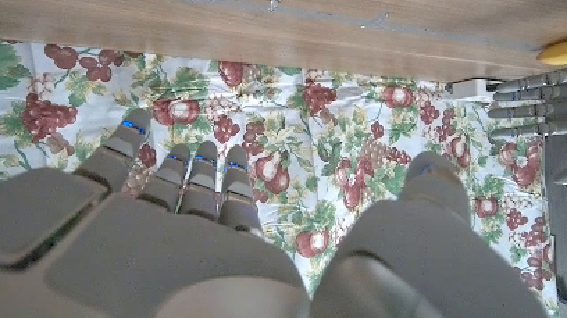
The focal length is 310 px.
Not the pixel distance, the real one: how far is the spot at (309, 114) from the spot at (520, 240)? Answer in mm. Close to 746 mm.
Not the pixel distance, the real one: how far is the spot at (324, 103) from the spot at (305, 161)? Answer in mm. Close to 139 mm.
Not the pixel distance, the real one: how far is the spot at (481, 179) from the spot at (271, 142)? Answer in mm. Close to 642 mm.
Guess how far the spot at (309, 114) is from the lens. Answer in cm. The spot at (309, 114) sits about 73.4 cm away.
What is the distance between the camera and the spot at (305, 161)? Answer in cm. Close to 72.7 cm.
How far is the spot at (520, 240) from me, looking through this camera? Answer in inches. Somewhere near 39.6 in.
